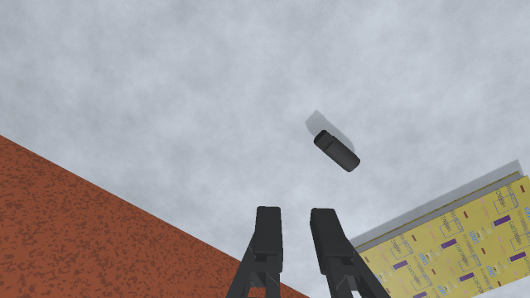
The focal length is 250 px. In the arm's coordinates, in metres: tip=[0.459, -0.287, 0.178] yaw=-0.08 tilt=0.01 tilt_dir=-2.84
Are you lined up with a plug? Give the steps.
Plug: at (336, 151)
Spot straight below the gripper: (282, 110)
Error right in the picture ~ 0.055 m
Error up in the picture ~ -0.036 m
Picture right, in the arm's axes = (cos(yaw), sin(yaw)) = (cos(-0.08), sin(-0.08)) = (0.997, -0.080)
Picture up, in the arm's axes = (-sin(yaw), cos(yaw)) = (0.080, 0.997)
Move = error right * picture right + error up * picture up = 0.055 * (0.997, -0.080) + (-0.036) * (0.080, 0.997) = (0.052, -0.040) m
New position = tip + move = (0.459, -0.287) + (0.052, -0.040) = (0.511, -0.327) m
Length of the move = sqrt(0.052**2 + (-0.040)**2) = 0.066 m
Lined up (within 0.02 m)? 0.066 >= 0.02, so no
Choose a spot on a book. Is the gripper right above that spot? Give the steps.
Book: at (458, 245)
Spot straight below the gripper: (282, 110)
Error right in the picture ~ 0.211 m
Error up in the picture ~ -0.150 m
Picture right, in the arm's axes = (cos(yaw), sin(yaw)) = (cos(-0.08), sin(-0.08)) = (0.997, -0.080)
Picture up, in the arm's axes = (-sin(yaw), cos(yaw)) = (0.080, 0.997)
Move = error right * picture right + error up * picture up = 0.211 * (0.997, -0.080) + (-0.150) * (0.080, 0.997) = (0.198, -0.166) m
New position = tip + move = (0.459, -0.287) + (0.198, -0.166) = (0.657, -0.453) m
Length of the move = sqrt(0.198**2 + (-0.166)**2) = 0.258 m
Lined up (within 0.02 m)? 0.258 >= 0.02, so no
